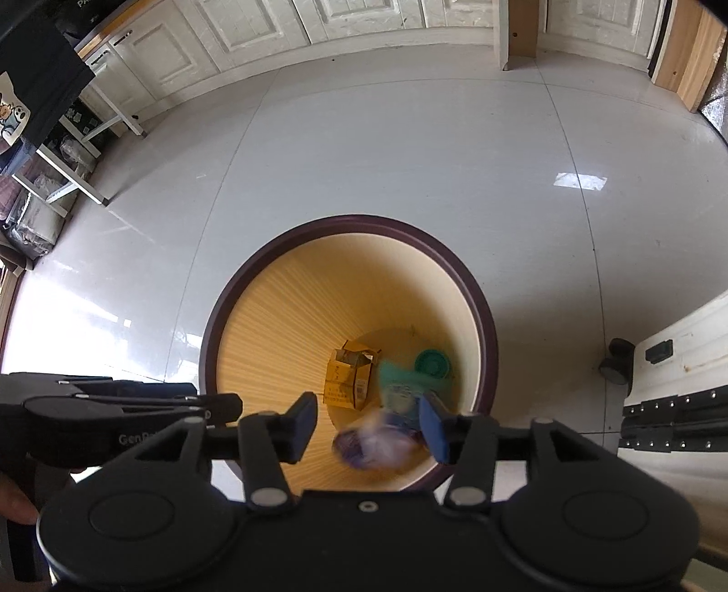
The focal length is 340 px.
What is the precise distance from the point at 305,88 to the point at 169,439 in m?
0.988

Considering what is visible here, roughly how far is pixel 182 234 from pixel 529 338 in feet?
2.503

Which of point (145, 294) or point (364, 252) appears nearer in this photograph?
point (364, 252)

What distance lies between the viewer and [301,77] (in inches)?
31.93

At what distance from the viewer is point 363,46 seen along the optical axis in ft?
2.543

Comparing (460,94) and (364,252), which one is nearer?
(364,252)

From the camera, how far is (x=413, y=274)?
1.056 feet

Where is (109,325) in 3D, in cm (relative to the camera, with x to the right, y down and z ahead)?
(-68.0, 2.2, 69.0)

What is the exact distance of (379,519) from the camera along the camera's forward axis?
52 mm

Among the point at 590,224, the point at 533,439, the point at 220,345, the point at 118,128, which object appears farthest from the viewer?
the point at 118,128

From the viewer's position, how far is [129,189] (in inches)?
34.21

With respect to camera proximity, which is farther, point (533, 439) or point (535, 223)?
point (535, 223)

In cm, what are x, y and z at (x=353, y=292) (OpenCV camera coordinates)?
(-2.1, -2.9, 39.7)

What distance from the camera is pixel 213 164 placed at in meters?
0.765

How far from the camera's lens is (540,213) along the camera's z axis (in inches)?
20.40

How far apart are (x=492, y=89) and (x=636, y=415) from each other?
73.4 cm

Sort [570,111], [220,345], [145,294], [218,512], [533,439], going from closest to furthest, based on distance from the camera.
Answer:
[218,512] → [533,439] → [220,345] → [570,111] → [145,294]

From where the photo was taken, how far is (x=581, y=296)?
461 mm

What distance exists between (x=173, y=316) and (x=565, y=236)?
0.773 m

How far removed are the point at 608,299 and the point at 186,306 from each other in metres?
0.785

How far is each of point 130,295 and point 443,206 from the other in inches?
29.63

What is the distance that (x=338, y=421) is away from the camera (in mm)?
480

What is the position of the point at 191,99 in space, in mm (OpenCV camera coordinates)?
(-692, -836, 970)
